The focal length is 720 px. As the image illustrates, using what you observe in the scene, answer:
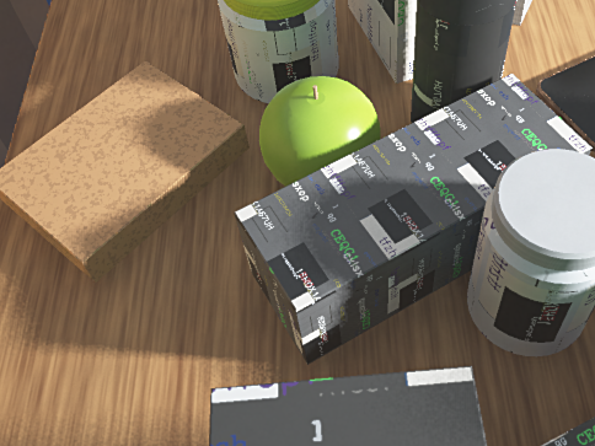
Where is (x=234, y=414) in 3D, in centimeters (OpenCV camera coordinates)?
(-2.2, 6.6, 25.2)

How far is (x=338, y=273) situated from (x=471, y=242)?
92 mm

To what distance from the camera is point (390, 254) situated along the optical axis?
1.251 ft

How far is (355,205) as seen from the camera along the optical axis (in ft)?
1.315

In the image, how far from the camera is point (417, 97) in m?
0.488

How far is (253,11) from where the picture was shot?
47.1 cm

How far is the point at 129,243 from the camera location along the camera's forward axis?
478mm

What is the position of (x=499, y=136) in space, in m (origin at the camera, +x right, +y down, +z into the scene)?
(0.120, -0.051, 0.418)

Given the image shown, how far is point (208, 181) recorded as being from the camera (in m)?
0.507

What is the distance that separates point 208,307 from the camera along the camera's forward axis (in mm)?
456

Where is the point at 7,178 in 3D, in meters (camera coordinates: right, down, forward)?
(-0.195, -0.030, 0.495)

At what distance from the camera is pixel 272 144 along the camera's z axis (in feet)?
1.483

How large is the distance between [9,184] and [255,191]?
0.164 m

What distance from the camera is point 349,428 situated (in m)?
0.246
